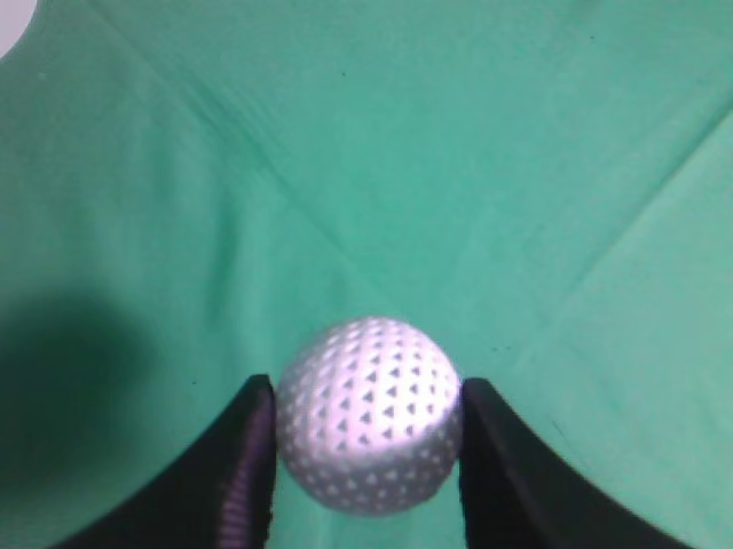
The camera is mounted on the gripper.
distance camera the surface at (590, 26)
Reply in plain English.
It's roughly 29.8 cm from the lens.
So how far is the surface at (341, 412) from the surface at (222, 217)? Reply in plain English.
Approximately 20.8 cm.
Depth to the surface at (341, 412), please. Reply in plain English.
Approximately 10.5 cm.
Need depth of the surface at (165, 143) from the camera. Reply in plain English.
The camera is 30.3 cm from the surface at (165, 143).
